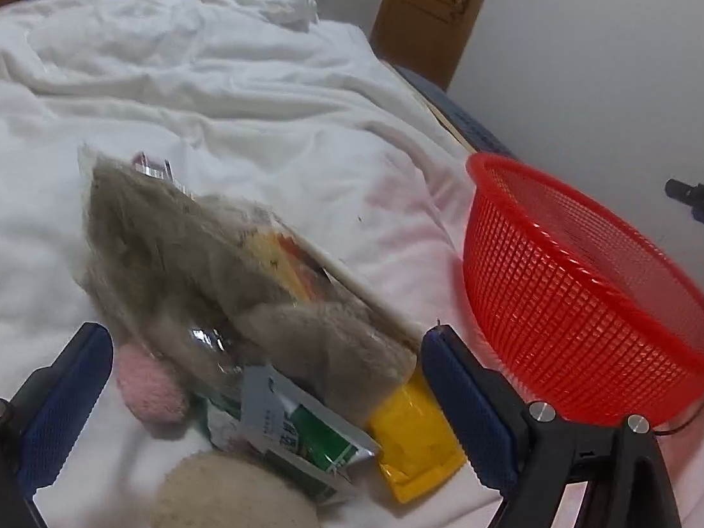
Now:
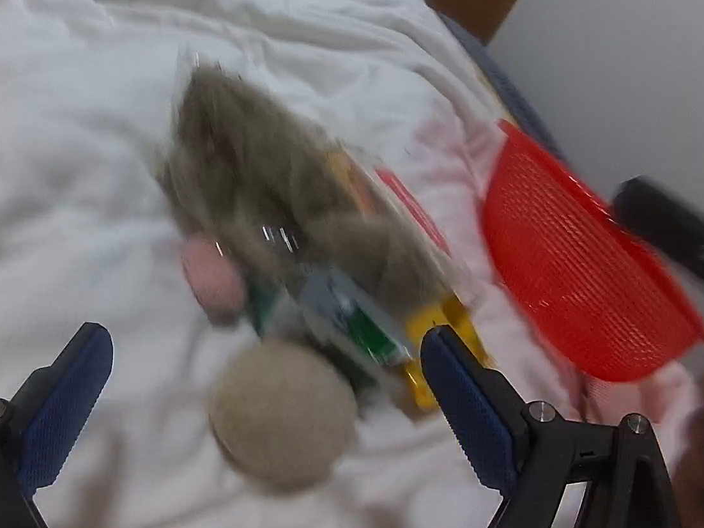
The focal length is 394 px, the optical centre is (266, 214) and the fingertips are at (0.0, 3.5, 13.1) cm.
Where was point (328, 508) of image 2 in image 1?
out of view
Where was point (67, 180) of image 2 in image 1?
out of view
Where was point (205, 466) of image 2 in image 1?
out of view
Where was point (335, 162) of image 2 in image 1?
[256, 249]
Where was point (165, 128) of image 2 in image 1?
[80, 229]
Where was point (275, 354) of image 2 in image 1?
[209, 466]
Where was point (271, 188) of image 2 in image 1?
[194, 284]
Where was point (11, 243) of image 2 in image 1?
out of view
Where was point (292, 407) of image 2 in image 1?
[227, 526]
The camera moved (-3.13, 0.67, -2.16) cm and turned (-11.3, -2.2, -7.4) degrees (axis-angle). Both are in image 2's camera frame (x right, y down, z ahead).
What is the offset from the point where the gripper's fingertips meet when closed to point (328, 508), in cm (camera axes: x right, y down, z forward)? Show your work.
Match in image 1: out of view, so can't triangulate
Depth: about 15.0 cm
Right of the camera: about 3.0 cm
Down from the camera: about 14.3 cm
Offset = (right, down, depth) - fingertips = (3.0, 14.3, 15.0) - (0.0, 3.5, 13.1) = (3.0, 10.8, 1.9) cm
Between the fingers? no
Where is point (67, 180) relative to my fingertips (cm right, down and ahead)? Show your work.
Match in image 1: out of view, so can't triangulate
Depth: about 19.1 cm
Right of the camera: about -10.7 cm
Down from the camera: about -1.8 cm
Offset = (right, down, depth) - fingertips = (-10.7, -1.8, 19.1) - (0.0, 3.5, 13.1) = (-10.7, -5.3, 6.0) cm
Between the fingers? no
